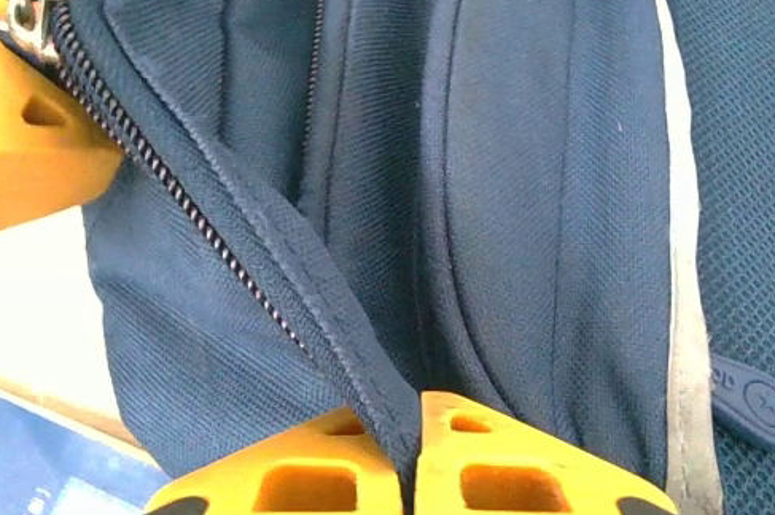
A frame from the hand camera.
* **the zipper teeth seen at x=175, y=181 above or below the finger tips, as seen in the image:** above
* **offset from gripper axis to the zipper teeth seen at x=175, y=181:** 3.0 cm to the left, then 3.9 cm up
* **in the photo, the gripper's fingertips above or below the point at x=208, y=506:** above
